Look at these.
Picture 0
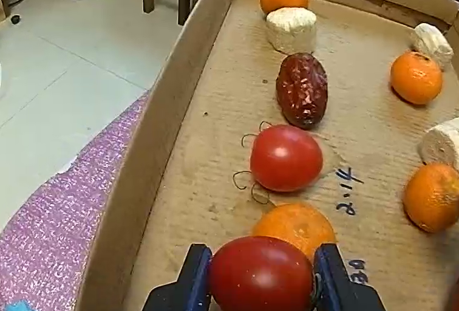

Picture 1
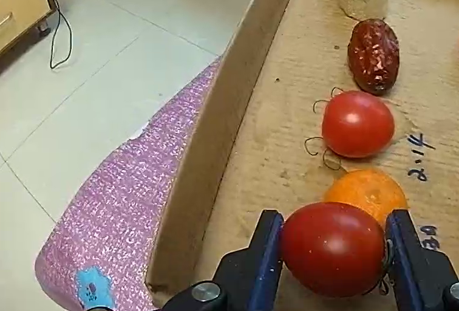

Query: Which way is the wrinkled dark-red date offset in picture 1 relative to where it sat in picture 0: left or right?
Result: Right
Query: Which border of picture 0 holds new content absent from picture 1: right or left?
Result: Right
